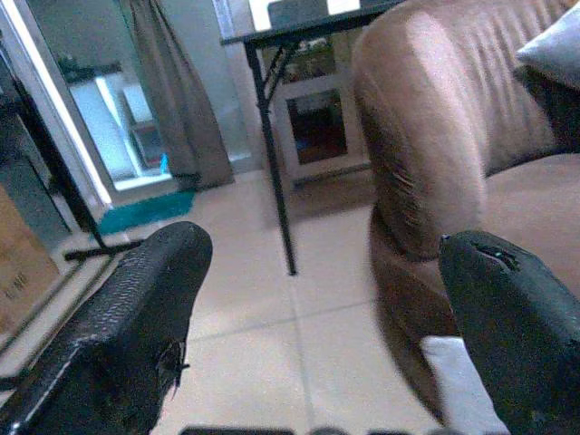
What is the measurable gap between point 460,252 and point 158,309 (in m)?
0.069

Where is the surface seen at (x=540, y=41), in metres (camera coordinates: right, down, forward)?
(0.448, -0.318, 0.669)

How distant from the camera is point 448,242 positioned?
0.095 metres

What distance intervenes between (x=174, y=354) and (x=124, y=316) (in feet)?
0.065

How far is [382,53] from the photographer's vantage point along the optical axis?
58.7 cm

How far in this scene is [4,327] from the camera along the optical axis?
1.223 m

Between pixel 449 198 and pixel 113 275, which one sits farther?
pixel 449 198

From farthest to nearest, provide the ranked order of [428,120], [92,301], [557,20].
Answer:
[557,20] > [428,120] > [92,301]

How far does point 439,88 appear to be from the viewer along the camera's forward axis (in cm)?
53.5

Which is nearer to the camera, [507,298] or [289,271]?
[507,298]

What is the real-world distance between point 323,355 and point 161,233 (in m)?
0.889

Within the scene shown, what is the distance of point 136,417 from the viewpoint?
2.57 inches

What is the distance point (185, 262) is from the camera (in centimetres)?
8.1

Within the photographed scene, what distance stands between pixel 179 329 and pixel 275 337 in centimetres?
95.3

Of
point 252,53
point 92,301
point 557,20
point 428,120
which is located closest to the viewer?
point 92,301

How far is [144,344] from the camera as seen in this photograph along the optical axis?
2.57 inches

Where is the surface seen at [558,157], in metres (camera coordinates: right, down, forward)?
(0.538, -0.120, 0.748)

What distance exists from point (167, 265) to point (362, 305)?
1.008 m

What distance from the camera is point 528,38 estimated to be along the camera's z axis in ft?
2.359

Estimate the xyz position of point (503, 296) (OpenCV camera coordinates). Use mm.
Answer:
(41, 16, 71)

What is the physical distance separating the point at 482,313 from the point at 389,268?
0.606 m

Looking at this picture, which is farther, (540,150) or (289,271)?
(289,271)

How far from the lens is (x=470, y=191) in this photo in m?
0.520
